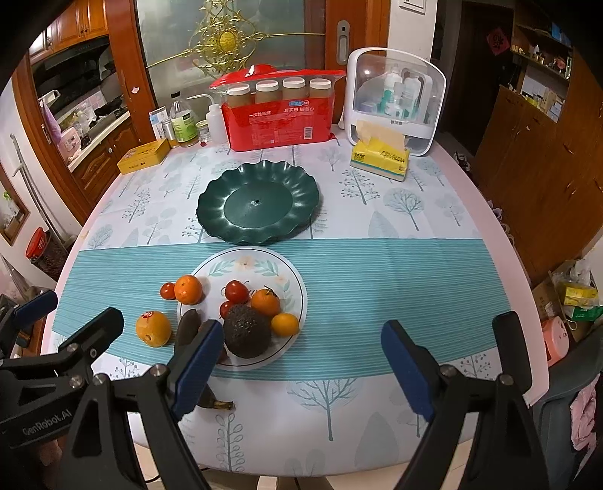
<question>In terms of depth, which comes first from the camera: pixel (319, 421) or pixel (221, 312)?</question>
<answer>pixel (319, 421)</answer>
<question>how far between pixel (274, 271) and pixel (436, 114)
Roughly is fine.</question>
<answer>0.57 metres</answer>
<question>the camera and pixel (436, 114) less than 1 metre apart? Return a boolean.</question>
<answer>true</answer>
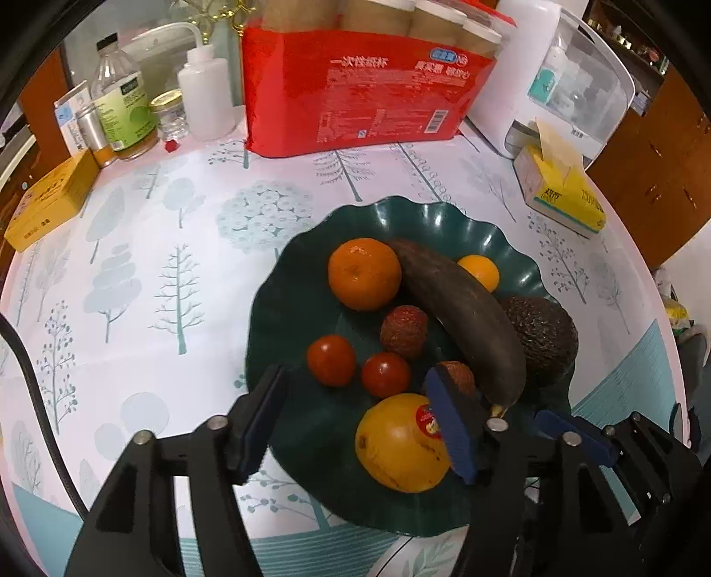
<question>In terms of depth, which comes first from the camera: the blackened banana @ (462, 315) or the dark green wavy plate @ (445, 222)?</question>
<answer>the blackened banana</answer>
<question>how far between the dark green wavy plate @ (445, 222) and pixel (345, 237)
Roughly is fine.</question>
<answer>0.09 metres</answer>
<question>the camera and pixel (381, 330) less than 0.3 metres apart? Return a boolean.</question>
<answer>true</answer>
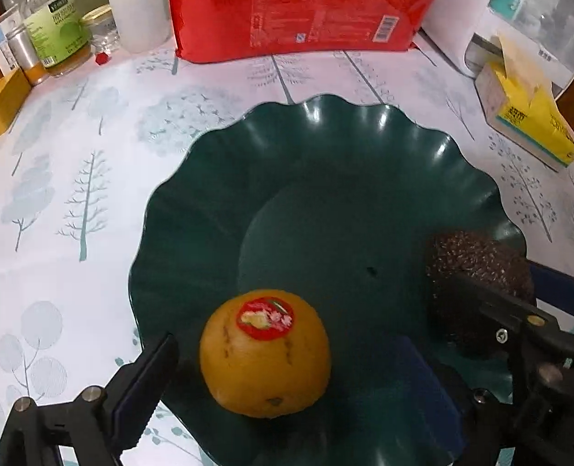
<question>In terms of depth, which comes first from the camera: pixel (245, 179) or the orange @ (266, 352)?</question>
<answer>the orange @ (266, 352)</answer>
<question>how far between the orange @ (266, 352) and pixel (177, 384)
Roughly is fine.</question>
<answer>0.05 metres</answer>
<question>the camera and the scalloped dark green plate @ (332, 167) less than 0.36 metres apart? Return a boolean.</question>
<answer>true</answer>
